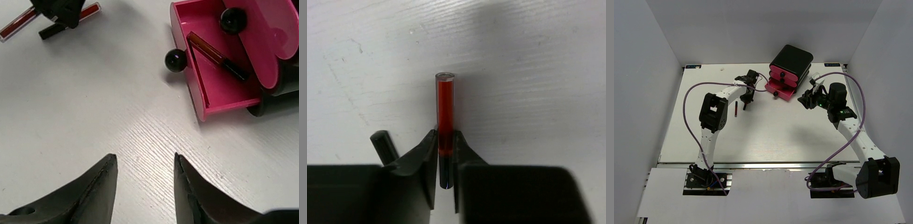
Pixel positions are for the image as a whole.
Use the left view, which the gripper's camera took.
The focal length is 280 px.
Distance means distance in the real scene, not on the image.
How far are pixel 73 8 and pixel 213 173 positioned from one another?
0.290m

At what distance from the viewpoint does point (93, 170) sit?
117 mm

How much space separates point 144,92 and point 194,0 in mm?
147

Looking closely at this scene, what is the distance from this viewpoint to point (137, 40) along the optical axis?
434 mm

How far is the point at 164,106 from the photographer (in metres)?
0.388

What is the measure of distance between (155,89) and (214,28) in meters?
0.128

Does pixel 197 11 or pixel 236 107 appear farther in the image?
pixel 197 11

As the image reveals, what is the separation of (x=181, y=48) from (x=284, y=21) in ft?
0.539

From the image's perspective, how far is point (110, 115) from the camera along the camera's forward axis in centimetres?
38.5

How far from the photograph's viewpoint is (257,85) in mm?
359

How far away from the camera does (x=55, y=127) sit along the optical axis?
1.253 feet

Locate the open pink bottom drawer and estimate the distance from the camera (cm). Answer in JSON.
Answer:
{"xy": [194, 68], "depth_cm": 34.9}

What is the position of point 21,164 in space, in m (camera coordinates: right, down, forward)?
(-0.166, 0.068, 0.363)

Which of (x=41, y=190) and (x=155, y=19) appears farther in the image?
(x=155, y=19)

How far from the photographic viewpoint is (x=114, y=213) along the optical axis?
1.090 ft

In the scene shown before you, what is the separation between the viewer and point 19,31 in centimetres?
45.1

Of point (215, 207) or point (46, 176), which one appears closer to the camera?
point (215, 207)

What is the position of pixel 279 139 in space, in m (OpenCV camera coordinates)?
(0.170, 0.036, 0.361)
